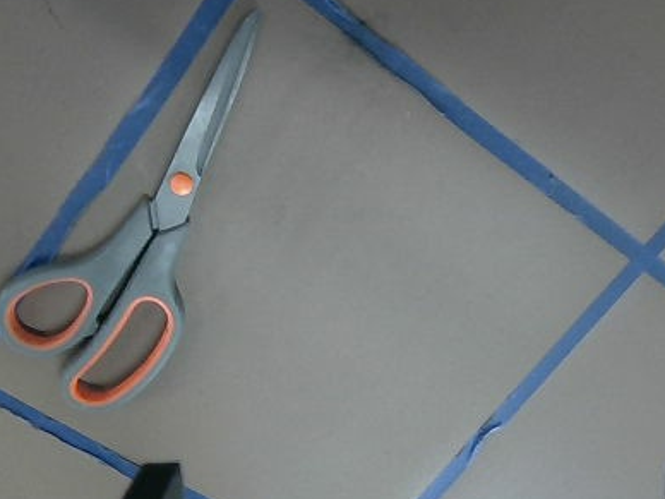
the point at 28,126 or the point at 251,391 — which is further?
the point at 251,391

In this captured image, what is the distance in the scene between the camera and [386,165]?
363 mm

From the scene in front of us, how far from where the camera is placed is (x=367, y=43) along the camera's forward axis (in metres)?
0.344

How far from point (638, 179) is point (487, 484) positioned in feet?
0.587

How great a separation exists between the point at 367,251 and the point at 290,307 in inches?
1.82

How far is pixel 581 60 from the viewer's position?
355mm

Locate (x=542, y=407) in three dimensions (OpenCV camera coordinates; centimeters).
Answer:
(11.0, 8.3, 41.2)

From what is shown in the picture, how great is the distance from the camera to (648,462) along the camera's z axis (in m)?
0.429

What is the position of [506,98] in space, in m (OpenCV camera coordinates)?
(0.079, -0.069, 0.358)

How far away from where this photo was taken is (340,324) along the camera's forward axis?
387 millimetres

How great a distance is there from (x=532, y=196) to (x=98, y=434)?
0.792 ft

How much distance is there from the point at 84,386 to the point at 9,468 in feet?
0.197

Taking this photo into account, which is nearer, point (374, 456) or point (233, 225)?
point (233, 225)

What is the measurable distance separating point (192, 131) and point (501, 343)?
0.601 feet

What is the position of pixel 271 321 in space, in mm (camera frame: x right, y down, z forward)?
(-29, 35, 384)

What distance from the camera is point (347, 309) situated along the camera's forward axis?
0.385 metres

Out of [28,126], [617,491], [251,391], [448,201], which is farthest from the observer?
[617,491]

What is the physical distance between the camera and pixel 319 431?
0.405 meters

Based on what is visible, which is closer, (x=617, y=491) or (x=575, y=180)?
(x=575, y=180)

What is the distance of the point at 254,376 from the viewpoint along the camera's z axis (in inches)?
15.46

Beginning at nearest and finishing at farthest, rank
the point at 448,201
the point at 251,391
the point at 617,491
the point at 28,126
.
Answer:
the point at 28,126 < the point at 448,201 < the point at 251,391 < the point at 617,491

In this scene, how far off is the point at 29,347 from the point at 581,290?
0.266 meters

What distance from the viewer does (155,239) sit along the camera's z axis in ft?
1.196
